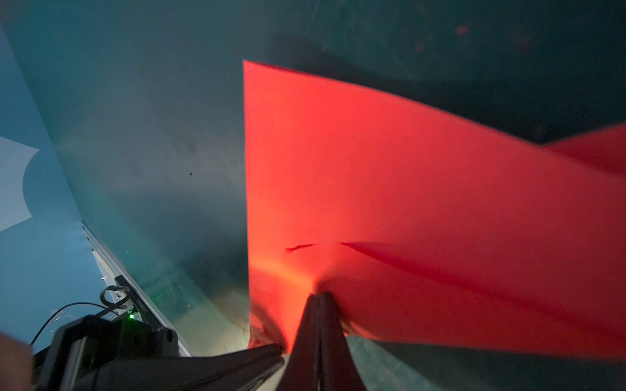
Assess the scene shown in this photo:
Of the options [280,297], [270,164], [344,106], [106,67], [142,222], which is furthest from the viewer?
[142,222]

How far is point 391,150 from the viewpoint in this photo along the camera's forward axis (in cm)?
5.7

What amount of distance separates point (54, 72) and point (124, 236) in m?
0.186

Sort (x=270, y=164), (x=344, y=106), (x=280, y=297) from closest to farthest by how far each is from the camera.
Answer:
(x=344, y=106) < (x=270, y=164) < (x=280, y=297)

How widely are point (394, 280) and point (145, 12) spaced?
0.156 meters

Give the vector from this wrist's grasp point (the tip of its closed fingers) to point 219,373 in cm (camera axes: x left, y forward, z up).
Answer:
(4.4, 0.9, -3.4)

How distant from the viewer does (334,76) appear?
64 mm

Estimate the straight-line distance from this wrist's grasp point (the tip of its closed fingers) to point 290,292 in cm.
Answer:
1.5

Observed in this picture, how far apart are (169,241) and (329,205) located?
181 millimetres

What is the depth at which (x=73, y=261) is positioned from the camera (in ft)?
1.675

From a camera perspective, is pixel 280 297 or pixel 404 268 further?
pixel 280 297

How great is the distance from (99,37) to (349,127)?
0.189 m

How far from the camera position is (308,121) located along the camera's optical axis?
6.9 cm

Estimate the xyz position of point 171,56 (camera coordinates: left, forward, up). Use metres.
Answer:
(0.070, 0.106, 0.057)

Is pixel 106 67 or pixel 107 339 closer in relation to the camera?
pixel 107 339

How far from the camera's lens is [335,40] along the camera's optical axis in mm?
61

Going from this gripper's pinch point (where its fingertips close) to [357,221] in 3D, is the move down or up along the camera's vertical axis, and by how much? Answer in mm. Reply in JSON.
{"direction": "up", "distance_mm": 39}

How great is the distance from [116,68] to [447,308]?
21.5 cm

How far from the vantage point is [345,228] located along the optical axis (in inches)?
2.91

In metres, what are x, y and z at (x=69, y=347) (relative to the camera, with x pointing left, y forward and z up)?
(0.122, 0.110, -0.078)

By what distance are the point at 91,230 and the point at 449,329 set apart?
627mm

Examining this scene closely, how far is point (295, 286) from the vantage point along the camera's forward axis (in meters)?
0.101

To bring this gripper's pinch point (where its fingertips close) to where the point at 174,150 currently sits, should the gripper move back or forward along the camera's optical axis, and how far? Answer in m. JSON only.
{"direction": "forward", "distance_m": 0.039}

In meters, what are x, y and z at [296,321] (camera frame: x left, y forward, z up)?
(0.009, 0.111, -0.066)

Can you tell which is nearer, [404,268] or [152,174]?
[404,268]

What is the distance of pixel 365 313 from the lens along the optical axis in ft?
0.266

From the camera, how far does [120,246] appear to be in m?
0.324
